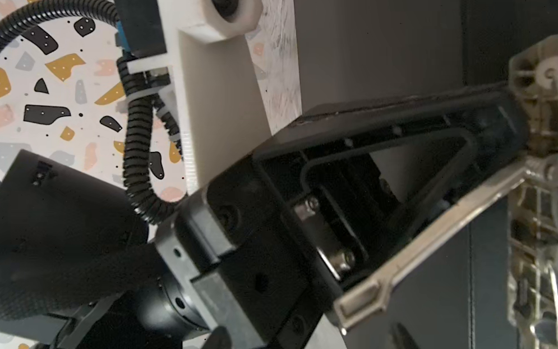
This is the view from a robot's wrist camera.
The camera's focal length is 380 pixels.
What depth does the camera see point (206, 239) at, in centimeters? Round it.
12 cm
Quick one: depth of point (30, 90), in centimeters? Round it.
54 cm
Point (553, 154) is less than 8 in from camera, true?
yes
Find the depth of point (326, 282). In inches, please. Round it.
5 in
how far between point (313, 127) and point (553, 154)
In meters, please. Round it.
0.07 m
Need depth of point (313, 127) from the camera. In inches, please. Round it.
5 in
